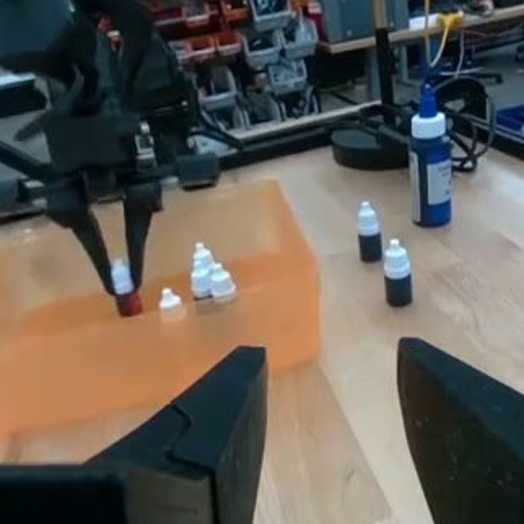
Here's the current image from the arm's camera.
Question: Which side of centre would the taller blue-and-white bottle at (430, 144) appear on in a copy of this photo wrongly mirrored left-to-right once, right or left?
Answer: left

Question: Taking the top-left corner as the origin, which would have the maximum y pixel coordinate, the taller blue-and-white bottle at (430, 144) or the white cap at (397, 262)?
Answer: the white cap

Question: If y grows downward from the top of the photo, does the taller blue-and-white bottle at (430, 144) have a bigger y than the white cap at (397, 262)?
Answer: no

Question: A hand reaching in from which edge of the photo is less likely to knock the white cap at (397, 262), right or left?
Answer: left

